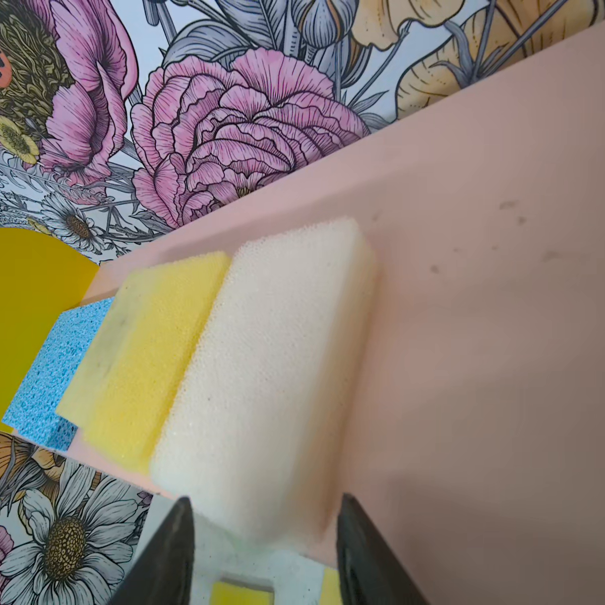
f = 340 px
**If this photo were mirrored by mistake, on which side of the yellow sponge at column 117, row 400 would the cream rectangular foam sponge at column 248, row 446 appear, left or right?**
left

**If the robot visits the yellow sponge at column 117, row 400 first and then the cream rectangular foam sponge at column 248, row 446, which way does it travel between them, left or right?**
right

